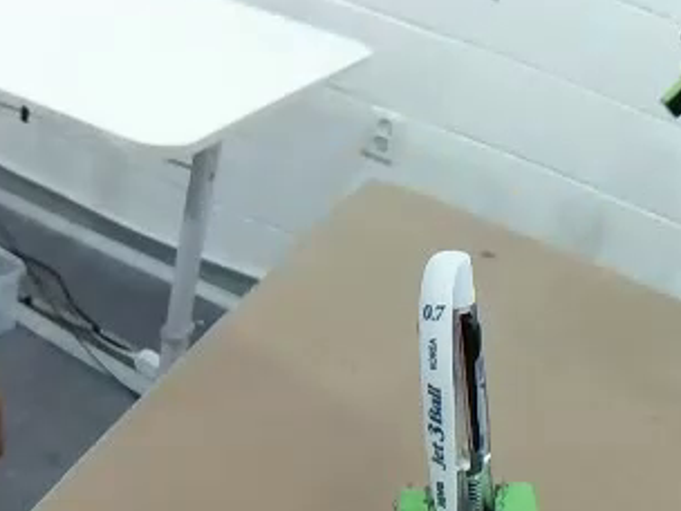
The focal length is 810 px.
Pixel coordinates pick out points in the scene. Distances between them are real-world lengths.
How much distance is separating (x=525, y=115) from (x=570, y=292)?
1.039 m

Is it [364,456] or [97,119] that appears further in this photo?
[97,119]

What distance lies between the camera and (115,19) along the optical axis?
107.4 cm

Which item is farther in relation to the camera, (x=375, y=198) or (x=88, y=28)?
(x=88, y=28)

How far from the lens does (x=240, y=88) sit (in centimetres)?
93.8

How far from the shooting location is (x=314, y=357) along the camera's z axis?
539 millimetres

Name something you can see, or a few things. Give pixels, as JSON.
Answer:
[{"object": "pen", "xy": [442, 373]}]

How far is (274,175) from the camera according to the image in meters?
1.976

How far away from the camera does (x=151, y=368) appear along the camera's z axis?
1.765 metres

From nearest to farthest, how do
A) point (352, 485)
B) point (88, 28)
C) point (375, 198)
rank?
1. point (352, 485)
2. point (375, 198)
3. point (88, 28)

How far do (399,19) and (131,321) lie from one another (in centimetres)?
95.2

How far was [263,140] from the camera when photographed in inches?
76.57

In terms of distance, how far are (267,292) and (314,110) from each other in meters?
1.316

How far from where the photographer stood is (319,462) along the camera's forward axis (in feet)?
1.497

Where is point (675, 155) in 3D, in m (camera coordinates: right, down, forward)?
(0.687, -0.215, 1.575)

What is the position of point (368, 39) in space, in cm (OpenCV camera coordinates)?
(5.4, -46.7, 171.7)

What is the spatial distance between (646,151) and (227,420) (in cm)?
136.6

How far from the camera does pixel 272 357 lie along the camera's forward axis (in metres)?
0.529
